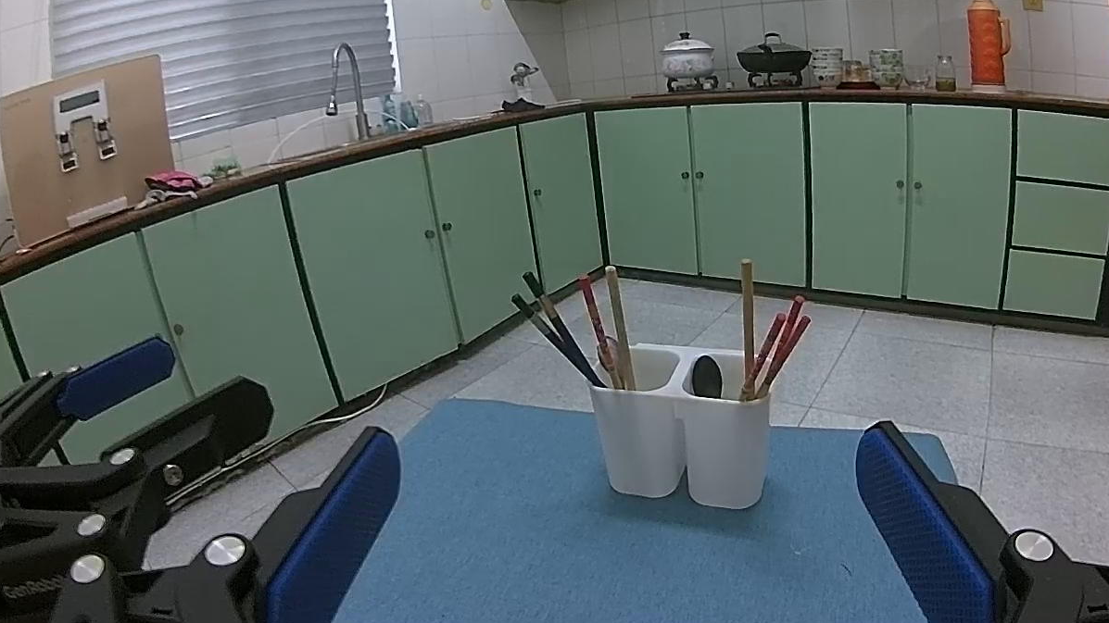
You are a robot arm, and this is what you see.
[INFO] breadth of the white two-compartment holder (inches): 6
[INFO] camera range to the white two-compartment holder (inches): 18
